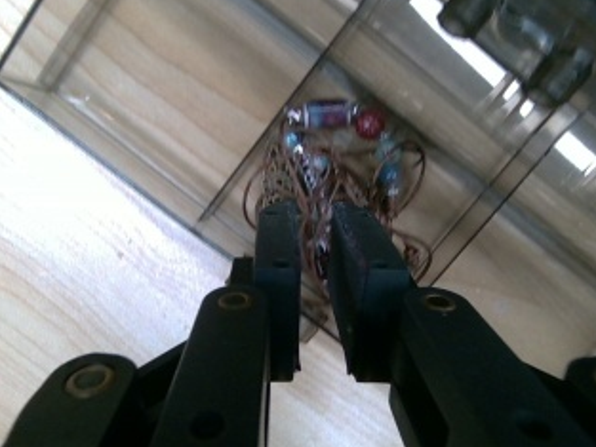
* **measured depth of the box @ (181, 80):** 0.147 m
* **the spot at (404, 204) observed depth:** 0.153 m
* **the spot at (583, 210) depth from viewpoint:** 0.154 m
* **the spot at (183, 179) camera range:** 0.151 m
* **spatial distance the spot at (583, 210) to the box @ (181, 80):** 0.152 m
